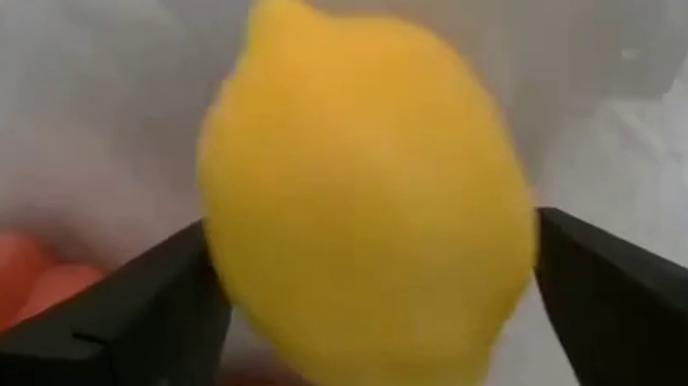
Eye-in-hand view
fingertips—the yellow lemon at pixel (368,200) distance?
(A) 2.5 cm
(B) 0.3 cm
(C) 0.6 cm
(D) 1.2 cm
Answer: A
